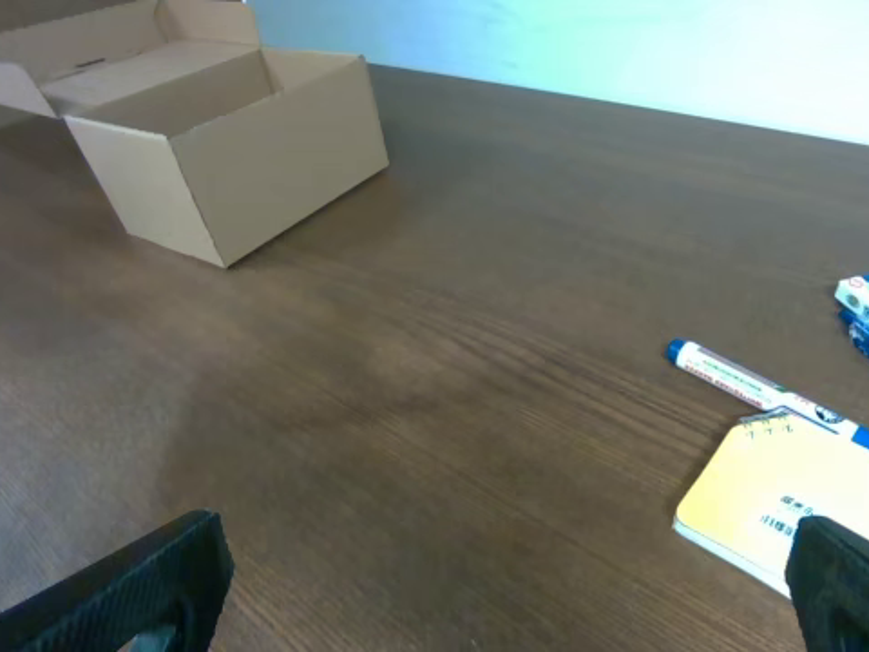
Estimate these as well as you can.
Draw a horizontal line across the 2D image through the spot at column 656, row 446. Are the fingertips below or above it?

below

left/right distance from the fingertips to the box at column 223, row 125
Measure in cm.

left: 20.2 centimeters

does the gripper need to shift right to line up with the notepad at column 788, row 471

yes

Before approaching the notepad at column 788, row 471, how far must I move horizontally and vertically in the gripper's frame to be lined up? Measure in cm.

right: 12.2 centimeters and down: 9.5 centimeters

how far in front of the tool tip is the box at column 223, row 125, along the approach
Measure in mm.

about 353 millimeters

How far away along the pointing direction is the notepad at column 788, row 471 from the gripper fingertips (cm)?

about 13.7 centimeters

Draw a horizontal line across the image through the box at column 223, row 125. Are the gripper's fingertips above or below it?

below

